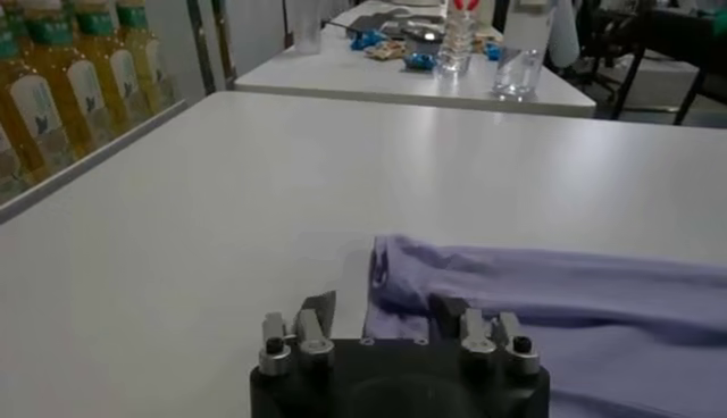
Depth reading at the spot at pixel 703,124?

roughly 2806mm

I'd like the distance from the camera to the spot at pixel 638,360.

roughly 200mm

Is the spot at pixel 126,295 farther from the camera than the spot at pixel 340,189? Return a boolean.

false

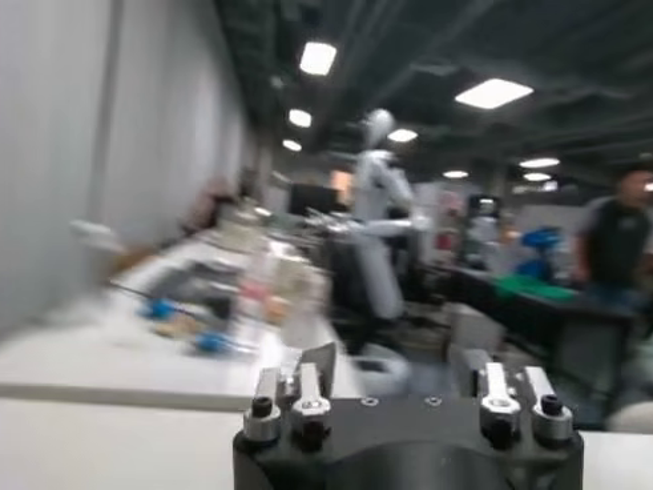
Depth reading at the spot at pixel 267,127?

roughly 7782mm

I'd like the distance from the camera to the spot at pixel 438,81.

roughly 6771mm

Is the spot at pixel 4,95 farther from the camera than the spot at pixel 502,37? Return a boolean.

false

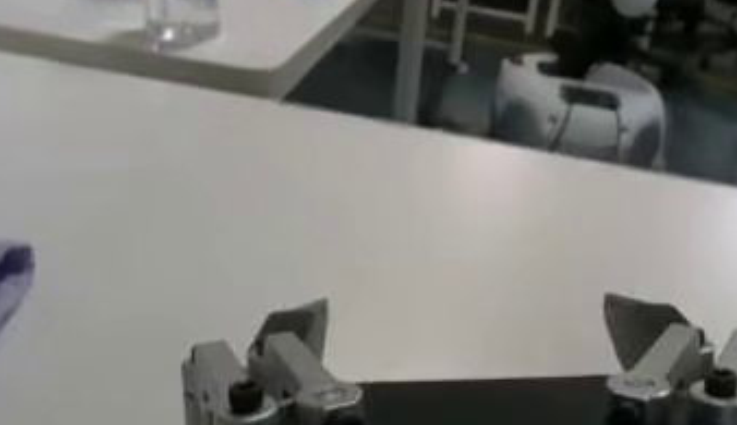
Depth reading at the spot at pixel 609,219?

roughly 498mm

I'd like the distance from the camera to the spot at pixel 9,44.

roughly 726mm

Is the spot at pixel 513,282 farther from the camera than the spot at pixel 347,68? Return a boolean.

false

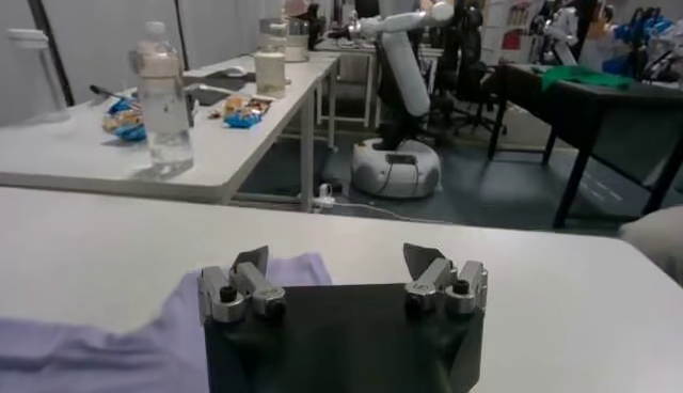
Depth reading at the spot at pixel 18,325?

roughly 313mm

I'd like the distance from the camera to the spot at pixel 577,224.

roughly 2087mm

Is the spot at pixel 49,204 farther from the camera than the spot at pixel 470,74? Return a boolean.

false

